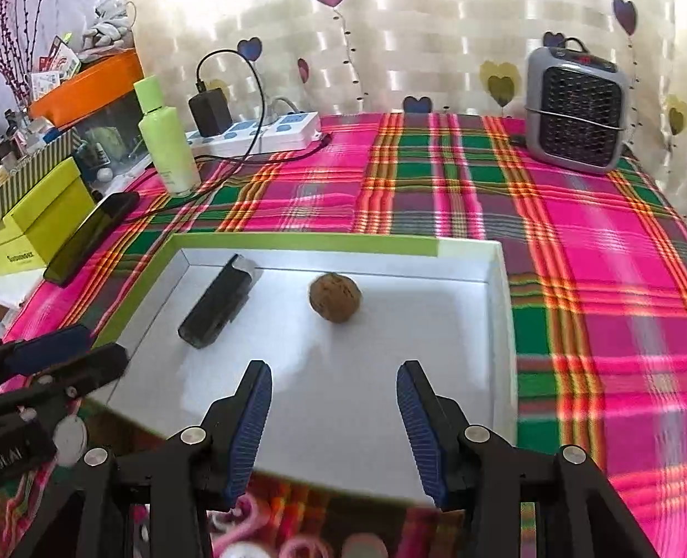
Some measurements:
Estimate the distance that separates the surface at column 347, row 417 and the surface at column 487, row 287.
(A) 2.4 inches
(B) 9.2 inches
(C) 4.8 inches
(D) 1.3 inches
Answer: C
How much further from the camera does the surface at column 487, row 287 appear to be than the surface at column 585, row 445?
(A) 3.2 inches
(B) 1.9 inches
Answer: A
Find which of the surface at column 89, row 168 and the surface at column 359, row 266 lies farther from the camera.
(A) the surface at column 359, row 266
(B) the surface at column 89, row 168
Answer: B
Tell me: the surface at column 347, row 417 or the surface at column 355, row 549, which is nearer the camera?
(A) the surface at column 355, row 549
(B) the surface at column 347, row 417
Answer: A
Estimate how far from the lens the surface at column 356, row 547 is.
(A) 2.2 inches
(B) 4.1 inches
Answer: B
